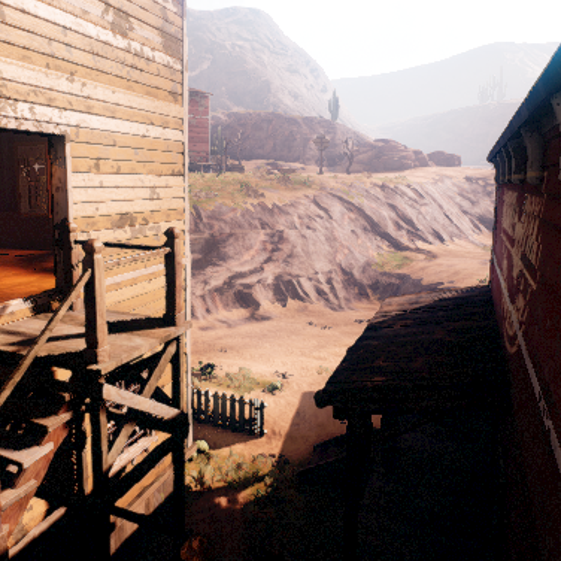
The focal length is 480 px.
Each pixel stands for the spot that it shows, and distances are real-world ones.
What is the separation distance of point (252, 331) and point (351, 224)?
1240cm

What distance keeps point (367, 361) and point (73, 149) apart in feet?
17.5

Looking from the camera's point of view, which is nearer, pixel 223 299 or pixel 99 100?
pixel 99 100

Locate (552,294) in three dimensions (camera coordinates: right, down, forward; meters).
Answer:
(1.89, 0.08, 3.48)

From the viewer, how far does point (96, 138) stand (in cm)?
678

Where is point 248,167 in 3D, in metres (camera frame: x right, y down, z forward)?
(-3.57, -12.08, 49.87)

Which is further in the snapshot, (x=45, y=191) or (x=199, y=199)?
(x=199, y=199)

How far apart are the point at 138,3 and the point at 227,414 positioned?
10550 millimetres

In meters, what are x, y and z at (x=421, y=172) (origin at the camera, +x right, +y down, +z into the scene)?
(13.79, -10.85, 47.58)

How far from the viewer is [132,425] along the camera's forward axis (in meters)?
5.17

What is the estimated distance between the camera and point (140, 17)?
741 centimetres

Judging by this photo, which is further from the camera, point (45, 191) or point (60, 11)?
point (45, 191)

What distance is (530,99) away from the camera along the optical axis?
312 centimetres

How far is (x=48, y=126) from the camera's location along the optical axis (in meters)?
5.82

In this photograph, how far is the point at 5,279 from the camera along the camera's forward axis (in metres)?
7.52

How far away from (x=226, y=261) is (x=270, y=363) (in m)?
8.77

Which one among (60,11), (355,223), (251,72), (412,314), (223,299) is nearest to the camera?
(60,11)

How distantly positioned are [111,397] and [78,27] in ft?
16.6

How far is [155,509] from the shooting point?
9.55 m

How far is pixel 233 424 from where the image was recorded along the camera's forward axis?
13.0 metres

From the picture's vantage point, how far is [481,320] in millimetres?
8713

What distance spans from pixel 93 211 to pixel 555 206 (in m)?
5.86

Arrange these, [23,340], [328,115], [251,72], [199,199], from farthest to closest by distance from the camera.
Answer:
[328,115]
[251,72]
[199,199]
[23,340]
